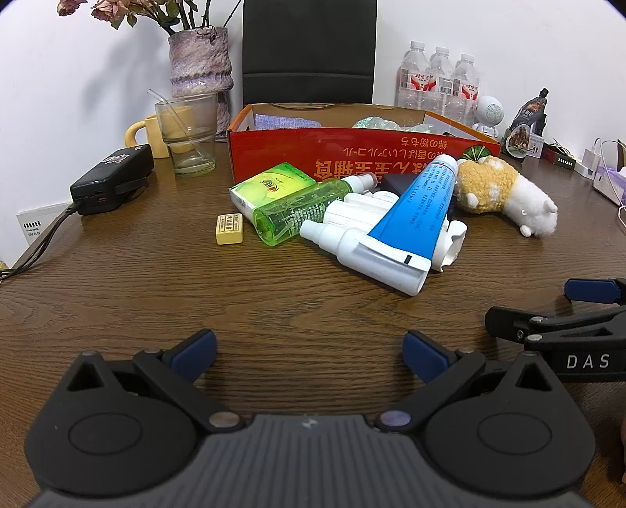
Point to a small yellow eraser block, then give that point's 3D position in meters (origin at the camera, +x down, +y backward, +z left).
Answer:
(229, 228), at (-0.028, -0.226, 0.066)

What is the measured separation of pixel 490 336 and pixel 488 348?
0.01 m

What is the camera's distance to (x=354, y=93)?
492mm

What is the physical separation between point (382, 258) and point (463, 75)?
64.4 centimetres

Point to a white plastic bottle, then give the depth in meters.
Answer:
[364,254], 0.181 meters

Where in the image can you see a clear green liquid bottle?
(297, 211)

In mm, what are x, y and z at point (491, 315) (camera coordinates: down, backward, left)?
(31, -151, -108)

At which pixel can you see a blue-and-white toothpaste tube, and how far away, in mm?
[411,213], 186 mm

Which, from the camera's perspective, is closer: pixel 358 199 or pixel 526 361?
pixel 526 361

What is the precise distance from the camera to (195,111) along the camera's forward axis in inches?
11.98

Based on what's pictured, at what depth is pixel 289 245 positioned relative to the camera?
0.23 metres

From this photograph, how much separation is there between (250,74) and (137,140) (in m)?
0.27

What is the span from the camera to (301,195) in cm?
23.0

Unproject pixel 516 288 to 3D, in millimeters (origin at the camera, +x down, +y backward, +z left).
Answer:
(20, -190, -161)

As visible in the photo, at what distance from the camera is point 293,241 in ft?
0.76

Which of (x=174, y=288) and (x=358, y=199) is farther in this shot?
(x=358, y=199)

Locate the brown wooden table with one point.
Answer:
(274, 312)

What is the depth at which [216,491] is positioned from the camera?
0.04 metres

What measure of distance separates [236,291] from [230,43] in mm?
585

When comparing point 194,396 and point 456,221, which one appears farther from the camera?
point 456,221

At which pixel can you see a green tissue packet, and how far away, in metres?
(270, 185), 0.250 metres

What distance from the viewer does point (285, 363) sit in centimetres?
14.6

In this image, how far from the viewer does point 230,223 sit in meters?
0.23
